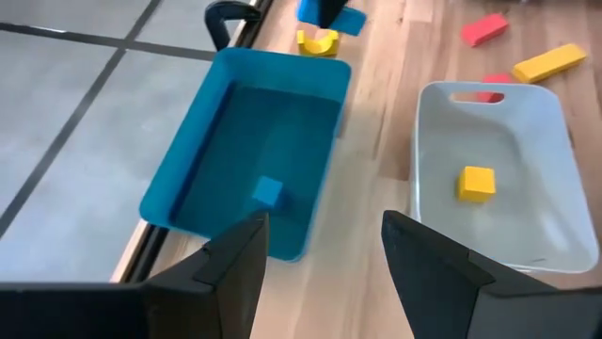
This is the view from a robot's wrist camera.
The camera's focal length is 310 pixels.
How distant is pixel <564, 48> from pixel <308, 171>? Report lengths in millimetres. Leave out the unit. 400
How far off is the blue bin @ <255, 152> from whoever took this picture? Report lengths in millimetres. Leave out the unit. 414
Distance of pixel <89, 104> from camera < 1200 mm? No.
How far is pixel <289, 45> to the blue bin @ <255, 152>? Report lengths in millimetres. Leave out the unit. 200
